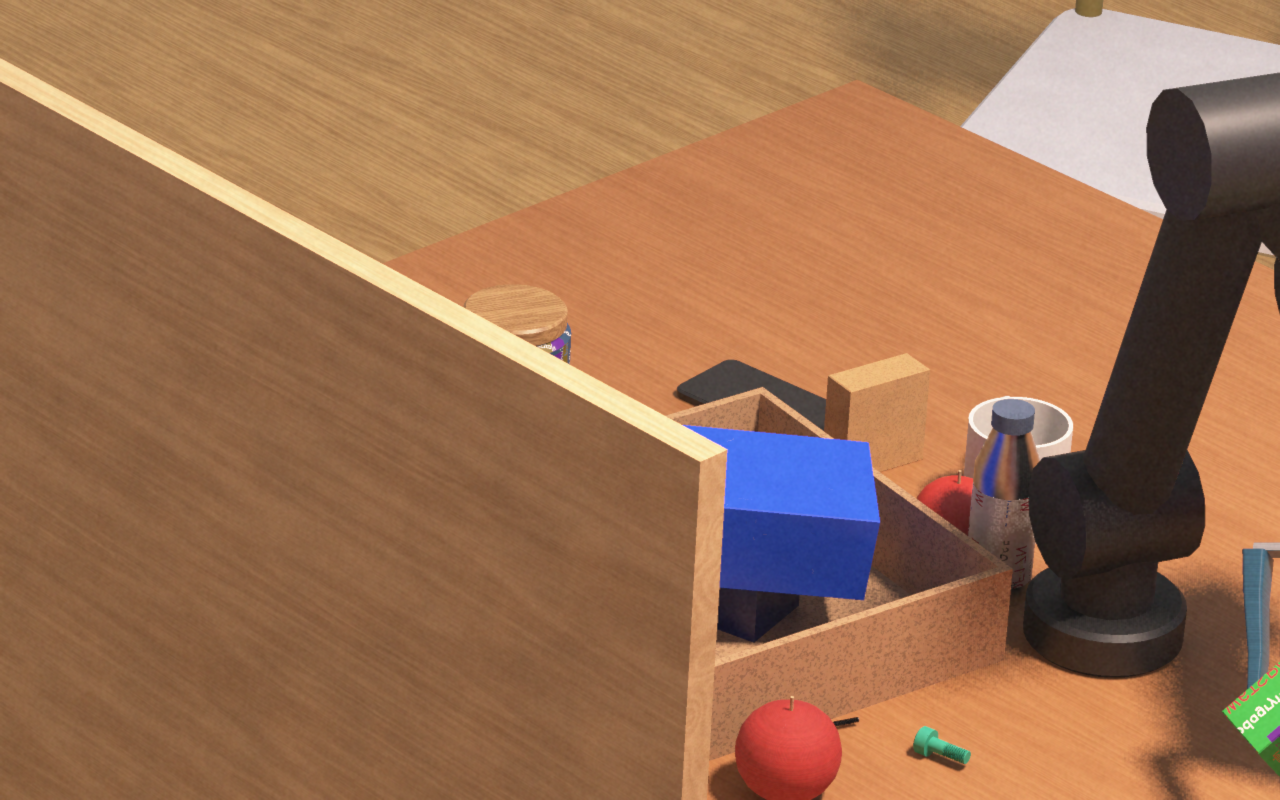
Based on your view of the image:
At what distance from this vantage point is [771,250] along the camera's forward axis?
12.309 ft

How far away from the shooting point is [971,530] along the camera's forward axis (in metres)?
3.263

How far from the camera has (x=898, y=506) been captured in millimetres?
3265

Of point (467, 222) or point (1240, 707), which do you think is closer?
point (1240, 707)

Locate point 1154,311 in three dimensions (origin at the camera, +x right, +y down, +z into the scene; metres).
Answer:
(0.340, -0.058, 3.028)

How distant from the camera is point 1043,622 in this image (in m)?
3.202

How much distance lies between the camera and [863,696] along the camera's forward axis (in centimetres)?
314.6

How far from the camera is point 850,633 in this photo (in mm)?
3111

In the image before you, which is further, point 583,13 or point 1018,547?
point 583,13

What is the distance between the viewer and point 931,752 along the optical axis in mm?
3104

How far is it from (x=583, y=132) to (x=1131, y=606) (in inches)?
92.99

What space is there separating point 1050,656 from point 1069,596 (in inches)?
1.74

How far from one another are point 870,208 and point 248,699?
1185 millimetres

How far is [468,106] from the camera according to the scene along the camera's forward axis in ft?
18.131

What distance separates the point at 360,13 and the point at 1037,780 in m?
2.838

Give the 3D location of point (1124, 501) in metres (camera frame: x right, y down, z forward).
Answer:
(0.332, 0.070, 3.143)

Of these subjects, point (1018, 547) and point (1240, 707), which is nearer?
point (1240, 707)

